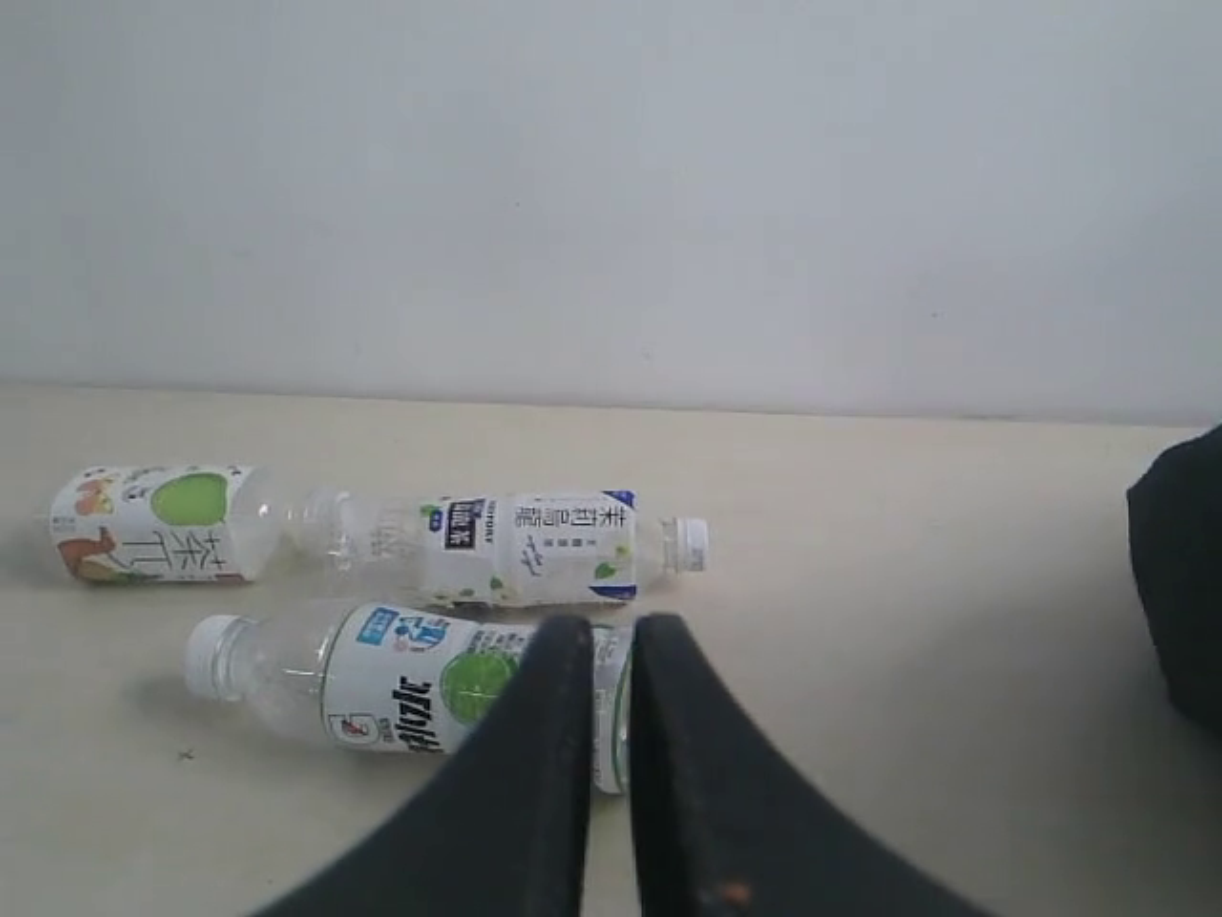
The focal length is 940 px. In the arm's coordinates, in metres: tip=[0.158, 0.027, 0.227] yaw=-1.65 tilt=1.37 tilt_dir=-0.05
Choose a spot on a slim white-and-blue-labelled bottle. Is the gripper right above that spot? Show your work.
Slim white-and-blue-labelled bottle: at (526, 543)
Spot straight below the gripper: below the picture
Error right in the picture ≈ -0.064 m
Error up in the picture ≈ 0.321 m
Picture right, in the arm's axes = (cos(yaw), sin(yaw)) = (cos(-1.65), sin(-1.65)) = (-0.079, -0.997)
Picture up, in the arm's axes = (-sin(yaw), cos(yaw)) = (0.997, -0.079)
Move = error right × picture right + error up × picture up = -0.064 × (-0.079, -0.997) + 0.321 × (0.997, -0.079) = (0.325, 0.038) m
Target = tip + move = (0.158, 0.027) + (0.325, 0.038) = (0.483, 0.065) m
Distance to move = √(0.325² + 0.038²) = 0.327 m
Lined up (within 0.02 m)? 0.327 ≥ 0.02, so no
